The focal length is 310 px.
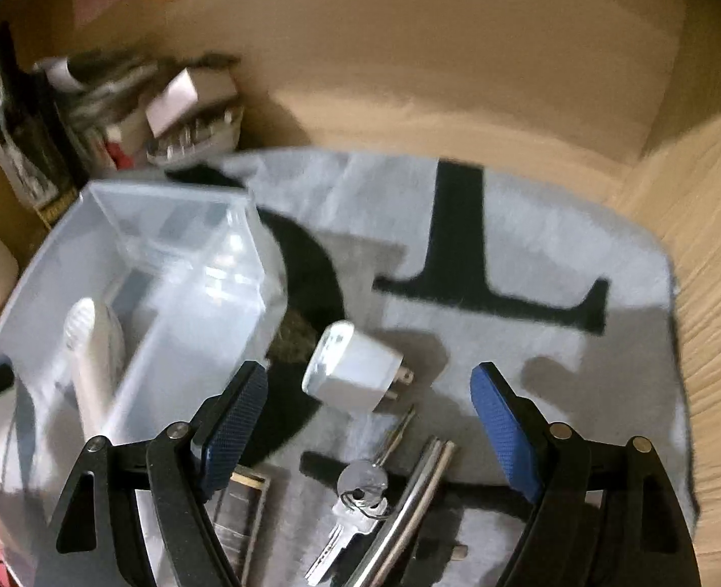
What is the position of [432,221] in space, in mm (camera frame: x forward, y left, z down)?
(220, -52, -52)

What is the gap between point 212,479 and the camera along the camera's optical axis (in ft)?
0.21

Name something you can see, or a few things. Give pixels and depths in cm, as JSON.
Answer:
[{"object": "white charger plug", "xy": [350, 377], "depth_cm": 12.8}, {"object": "shiny metal bar", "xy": [405, 509], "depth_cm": 11.3}]

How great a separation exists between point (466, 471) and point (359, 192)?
0.676 feet

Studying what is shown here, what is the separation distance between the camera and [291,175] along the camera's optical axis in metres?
0.26

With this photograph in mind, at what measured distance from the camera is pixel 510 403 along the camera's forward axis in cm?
8.2

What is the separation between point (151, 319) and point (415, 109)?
287mm

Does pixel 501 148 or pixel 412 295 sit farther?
pixel 501 148

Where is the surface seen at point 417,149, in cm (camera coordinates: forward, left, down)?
(29.4, -5.8, -14.7)

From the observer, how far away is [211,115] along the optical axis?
9.83 inches

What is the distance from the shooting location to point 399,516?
0.364 feet

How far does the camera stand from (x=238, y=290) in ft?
0.61

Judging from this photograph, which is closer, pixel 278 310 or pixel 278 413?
pixel 278 413

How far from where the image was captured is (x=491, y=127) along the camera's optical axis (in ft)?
0.83

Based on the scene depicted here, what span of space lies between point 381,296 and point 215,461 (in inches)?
5.46

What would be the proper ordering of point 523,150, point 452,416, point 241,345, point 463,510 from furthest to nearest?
point 523,150 → point 241,345 → point 452,416 → point 463,510

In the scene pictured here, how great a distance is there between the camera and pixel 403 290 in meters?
0.19
